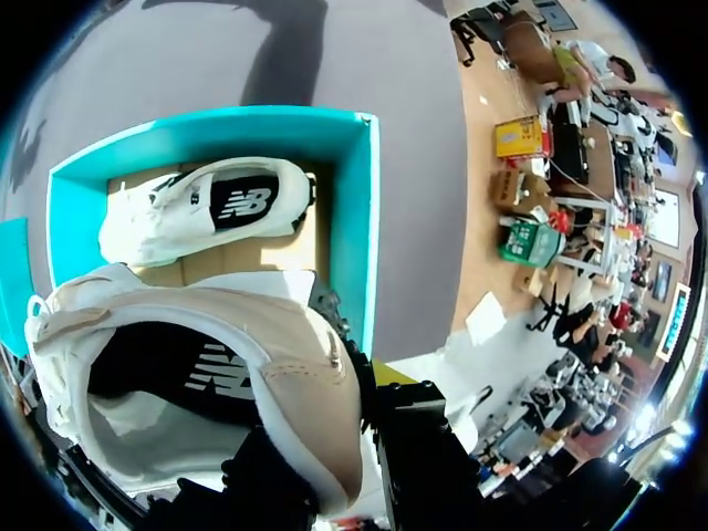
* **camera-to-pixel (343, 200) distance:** 246 mm
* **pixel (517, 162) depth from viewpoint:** 1182 mm
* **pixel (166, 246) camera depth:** 170 mm
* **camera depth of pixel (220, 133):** 157 mm
